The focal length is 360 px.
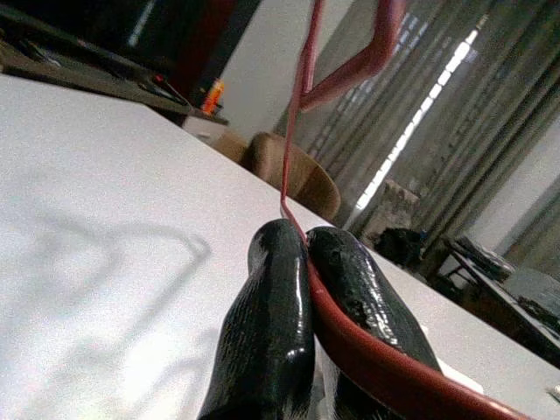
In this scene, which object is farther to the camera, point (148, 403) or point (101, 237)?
point (101, 237)

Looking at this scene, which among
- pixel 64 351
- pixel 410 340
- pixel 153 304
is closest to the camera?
pixel 410 340

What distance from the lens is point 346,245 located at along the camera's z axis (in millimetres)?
78

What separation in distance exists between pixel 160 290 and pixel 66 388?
9.9 centimetres

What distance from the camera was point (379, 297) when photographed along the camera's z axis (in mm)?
66

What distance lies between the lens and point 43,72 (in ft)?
3.652

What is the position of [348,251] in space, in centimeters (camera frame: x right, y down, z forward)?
(1.4, 0.9, 7.5)

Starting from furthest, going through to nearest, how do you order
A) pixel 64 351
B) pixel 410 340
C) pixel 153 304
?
pixel 153 304, pixel 64 351, pixel 410 340

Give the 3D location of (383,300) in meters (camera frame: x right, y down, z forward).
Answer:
(0.019, 0.017, 0.066)

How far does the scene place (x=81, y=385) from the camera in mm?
166

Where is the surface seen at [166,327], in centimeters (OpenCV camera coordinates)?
(-7.4, 7.7, 22.9)

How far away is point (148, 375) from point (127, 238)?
13.5 cm

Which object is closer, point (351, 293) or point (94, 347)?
point (351, 293)

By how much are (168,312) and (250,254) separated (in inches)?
7.00

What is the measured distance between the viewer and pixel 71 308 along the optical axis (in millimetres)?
203

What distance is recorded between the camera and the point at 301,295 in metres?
0.066

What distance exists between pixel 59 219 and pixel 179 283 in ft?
0.339

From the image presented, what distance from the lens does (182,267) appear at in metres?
0.300

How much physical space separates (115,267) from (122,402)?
0.355 ft

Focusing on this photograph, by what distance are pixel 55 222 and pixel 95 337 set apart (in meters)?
0.114

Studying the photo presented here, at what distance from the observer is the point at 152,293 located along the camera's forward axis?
251 millimetres

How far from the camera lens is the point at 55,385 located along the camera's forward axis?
0.160 m

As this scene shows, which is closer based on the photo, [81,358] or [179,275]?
[81,358]
